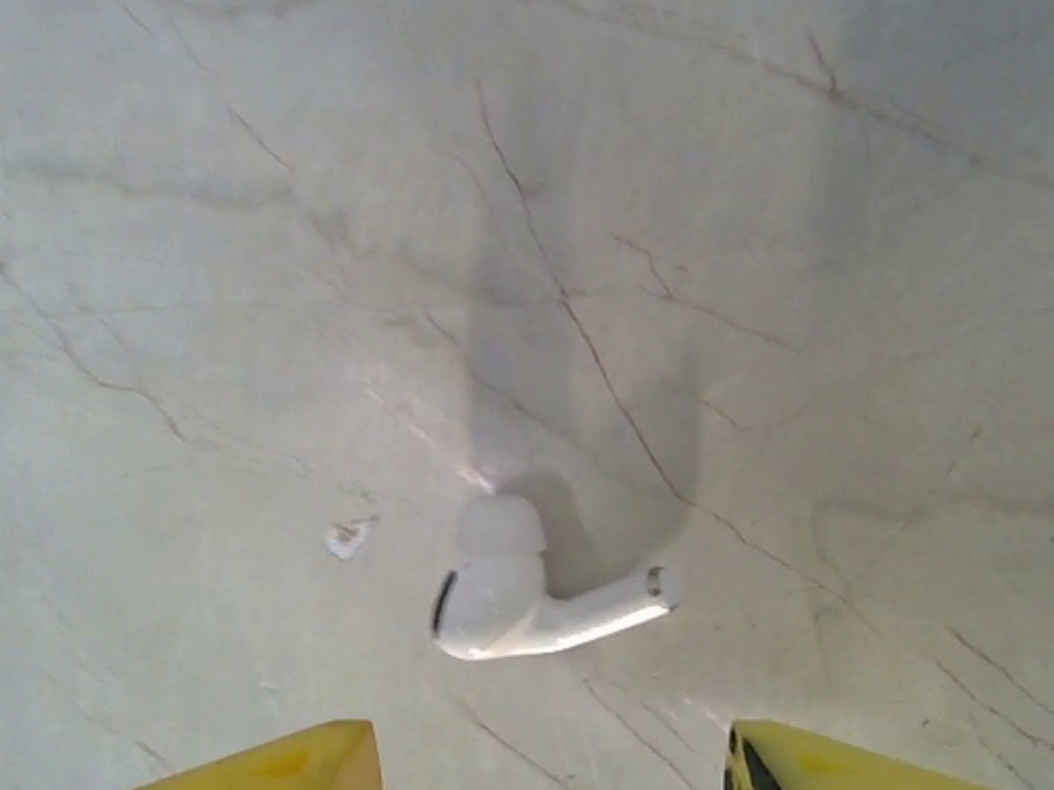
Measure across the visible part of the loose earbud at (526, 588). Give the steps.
Physical size ~ 2.7 cm
Edges: (455, 567), (645, 623)
Size in pixels = sqrt((645 - 455)**2 + (623 - 567)**2) = 198 px
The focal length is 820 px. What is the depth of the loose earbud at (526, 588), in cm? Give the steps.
Distance from the camera = focal length * physical size / size in pixels = 820 * 2.7 / 198 = 11.2 cm
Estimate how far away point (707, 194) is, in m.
0.099
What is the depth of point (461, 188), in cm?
11.2
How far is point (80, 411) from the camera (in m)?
0.151
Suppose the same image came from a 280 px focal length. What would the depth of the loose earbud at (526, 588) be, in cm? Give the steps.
Distance from the camera = focal length * physical size / size in pixels = 280 * 2.7 / 198 = 3.8 cm
